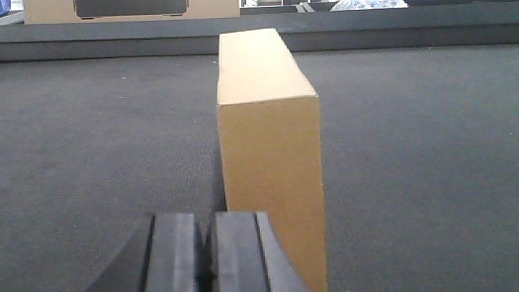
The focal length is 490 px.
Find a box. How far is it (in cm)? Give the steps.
Location: (269, 114)
Edges: (224, 172), (321, 167)
Apparent span = sqrt((321 - 224)**2 + (172 - 167)**2) = 97 px
Physical span ~ 5.1 cm
Distance = focal length * physical span / apparent span = 490 * 5.1 / 97 = 25.8 cm
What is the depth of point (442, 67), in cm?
84.8
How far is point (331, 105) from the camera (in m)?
0.699
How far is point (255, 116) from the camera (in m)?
0.251
